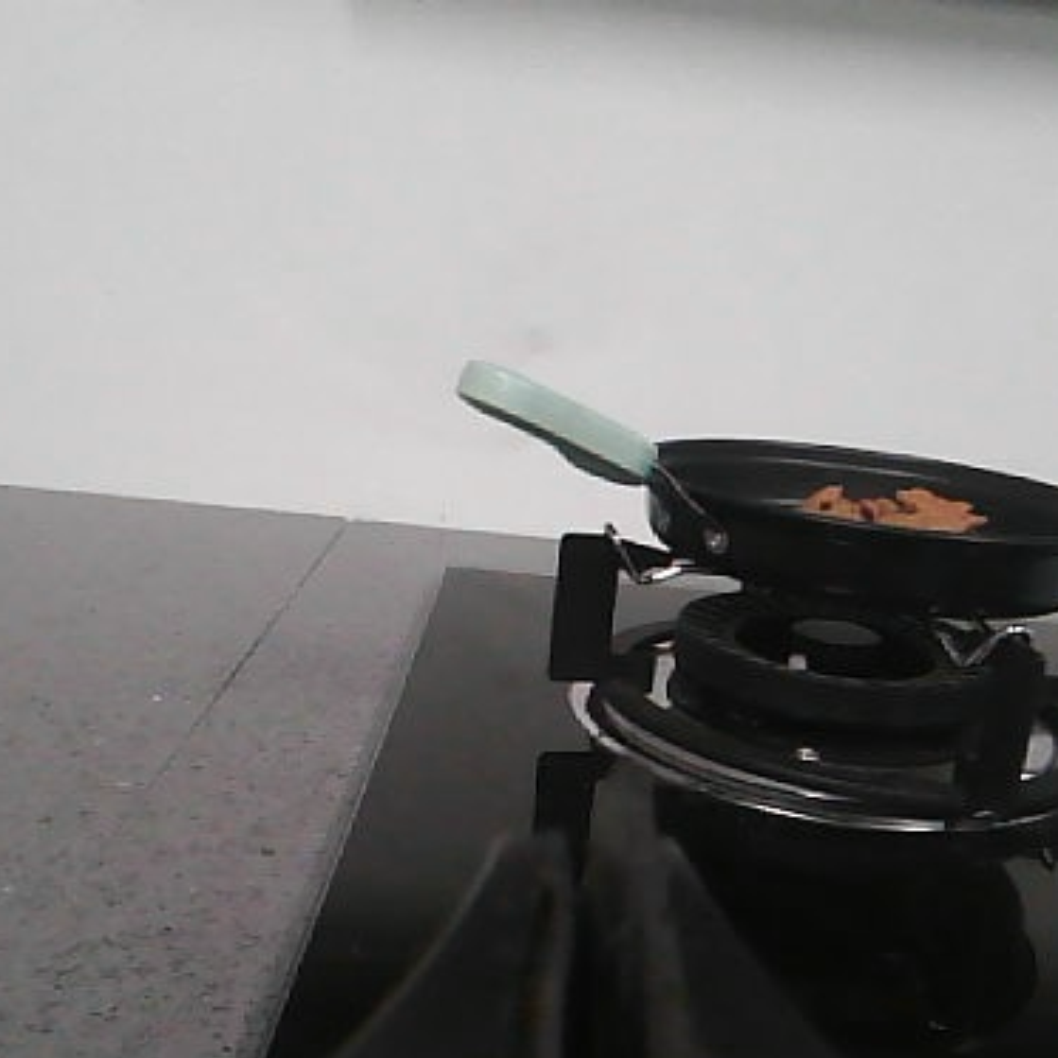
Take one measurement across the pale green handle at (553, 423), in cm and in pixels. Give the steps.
True size: about 6.2 cm
Opposite edges: (461, 377), (652, 472)
Apparent size = sqrt((652 - 461)^2 + (472 - 377)^2) = 213 px
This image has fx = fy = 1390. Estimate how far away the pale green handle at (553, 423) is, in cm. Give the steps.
Distance = focal length * true size / apparent size = 1390 * 6.2 / 213 = 40.5 cm
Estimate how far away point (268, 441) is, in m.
0.73
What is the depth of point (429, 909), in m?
0.34
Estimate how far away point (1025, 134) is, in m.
0.69
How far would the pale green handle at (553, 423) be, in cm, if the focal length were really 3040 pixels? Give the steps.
Distance = focal length * true size / apparent size = 3040 * 6.2 / 213 = 88.5 cm
